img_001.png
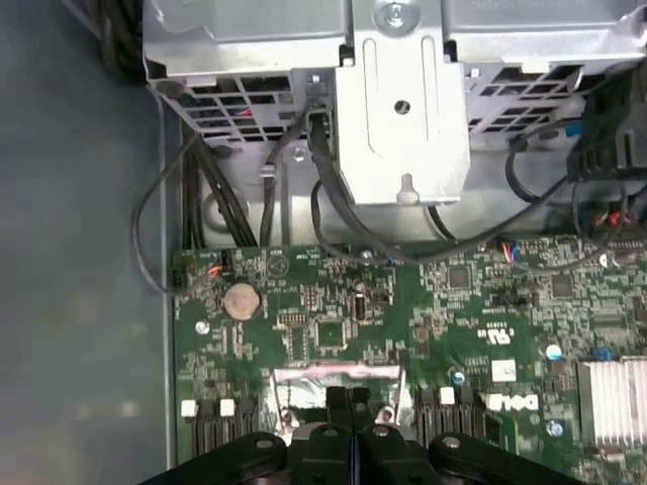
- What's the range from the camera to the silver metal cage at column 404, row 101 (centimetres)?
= 14.9
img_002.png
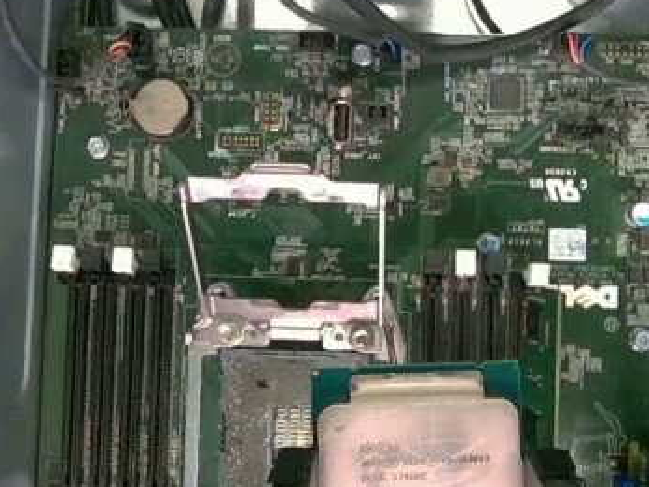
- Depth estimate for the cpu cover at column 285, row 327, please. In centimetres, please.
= 26.0
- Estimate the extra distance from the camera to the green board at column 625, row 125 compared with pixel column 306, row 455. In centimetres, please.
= 9.8
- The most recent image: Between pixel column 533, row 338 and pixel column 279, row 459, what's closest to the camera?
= pixel column 279, row 459
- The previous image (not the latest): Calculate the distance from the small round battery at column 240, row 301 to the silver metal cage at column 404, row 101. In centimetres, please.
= 13.5
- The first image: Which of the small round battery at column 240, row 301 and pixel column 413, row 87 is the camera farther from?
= small round battery at column 240, row 301
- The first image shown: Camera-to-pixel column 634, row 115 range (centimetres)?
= 15.4
